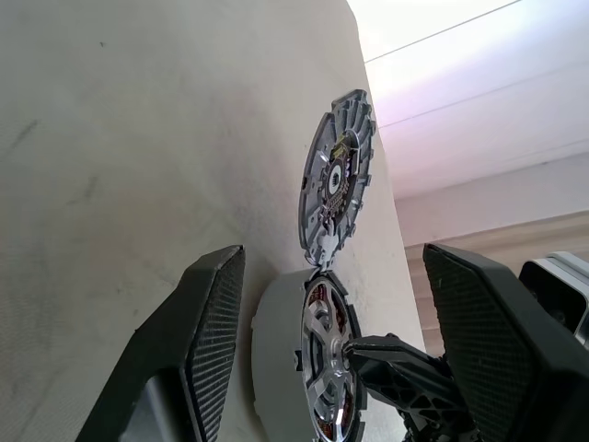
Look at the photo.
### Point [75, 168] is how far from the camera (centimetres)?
The estimated depth of point [75, 168] from the camera is 10.8 cm.

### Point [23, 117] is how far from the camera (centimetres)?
The estimated depth of point [23, 117] from the camera is 9.7 cm.

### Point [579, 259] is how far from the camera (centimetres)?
The estimated depth of point [579, 259] from the camera is 19.4 cm.

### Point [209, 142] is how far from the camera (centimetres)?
The estimated depth of point [209, 142] from the camera is 17.4 cm.

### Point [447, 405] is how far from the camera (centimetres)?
The estimated depth of point [447, 405] from the camera is 17.9 cm.

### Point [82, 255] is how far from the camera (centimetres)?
The estimated depth of point [82, 255] from the camera is 10.4 cm.

